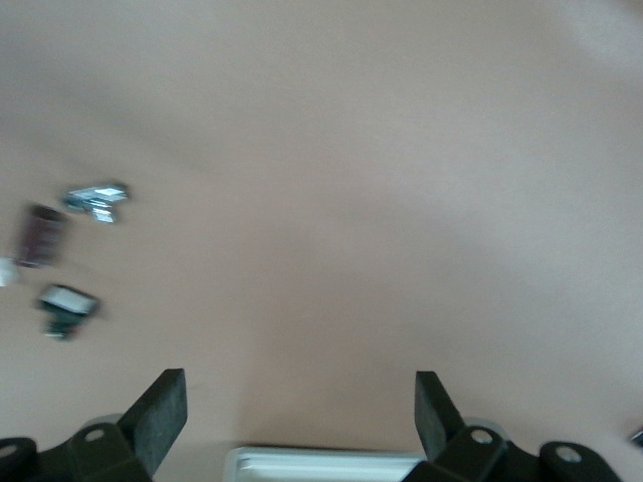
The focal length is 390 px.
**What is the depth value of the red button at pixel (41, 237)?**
39.7 cm

